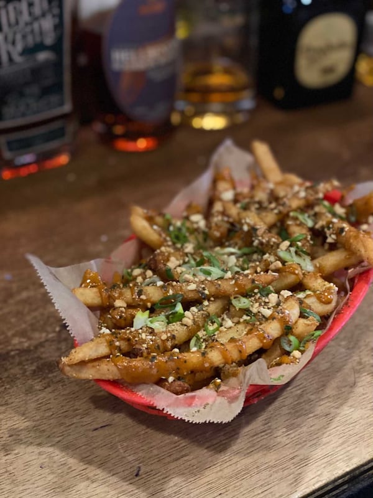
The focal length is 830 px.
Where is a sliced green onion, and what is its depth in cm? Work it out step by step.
Pixel: (296, 258)
Opposite edges: (278, 250), (314, 268)
Apparent size = √((314 - 278)² + (268 - 250)²) = 40 px
Physical size ≈ 2.1 cm
Distance = focal length × physical size / apparent size = 830 × 2.1 / 40 = 43.6 cm
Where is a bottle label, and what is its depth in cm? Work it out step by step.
Pixel: (325, 50)
Opposite edges: (307, 88), (344, 14)
Apparent size = √((344 - 307)² + (88 - 14)²) = 83 px
Physical size ≈ 6.9 cm
Distance = focal length × physical size / apparent size = 830 × 6.9 / 83 = 69.0 cm
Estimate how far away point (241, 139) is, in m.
0.688
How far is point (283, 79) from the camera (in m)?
0.710
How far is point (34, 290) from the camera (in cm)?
51.6
